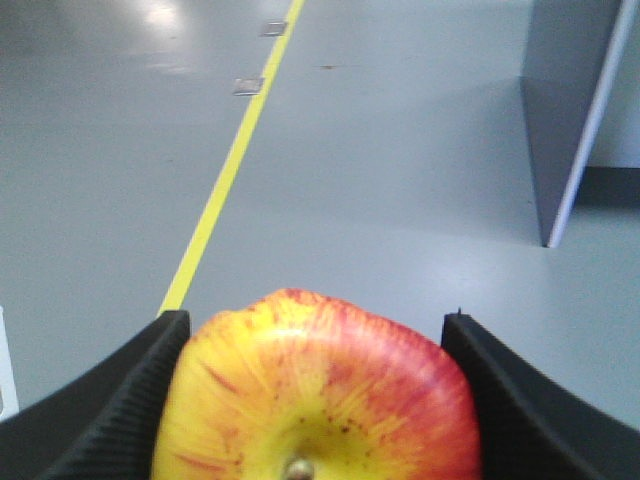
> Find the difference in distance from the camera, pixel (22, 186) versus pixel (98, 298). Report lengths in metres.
about 0.39 meters
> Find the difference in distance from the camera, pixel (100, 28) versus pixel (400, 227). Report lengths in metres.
about 1.18 meters
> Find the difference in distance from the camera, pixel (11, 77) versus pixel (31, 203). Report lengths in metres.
about 0.65 meters
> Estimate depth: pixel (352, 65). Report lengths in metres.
about 2.02 meters
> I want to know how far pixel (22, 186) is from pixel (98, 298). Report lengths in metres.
about 0.69 meters
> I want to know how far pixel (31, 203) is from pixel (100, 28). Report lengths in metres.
about 1.29 meters
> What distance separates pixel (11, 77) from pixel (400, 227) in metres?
about 2.11 meters
